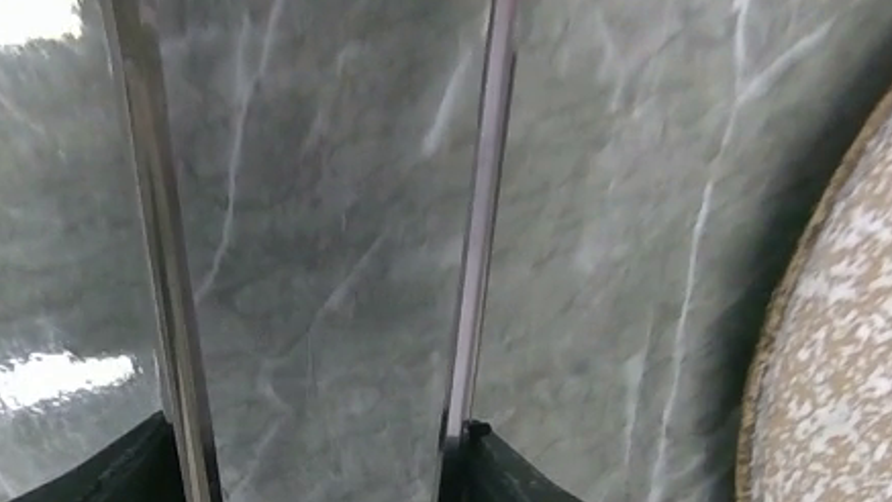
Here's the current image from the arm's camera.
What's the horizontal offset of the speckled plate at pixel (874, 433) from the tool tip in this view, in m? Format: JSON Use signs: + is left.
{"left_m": -0.163}
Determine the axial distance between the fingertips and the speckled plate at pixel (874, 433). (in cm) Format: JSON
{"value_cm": 5.0}
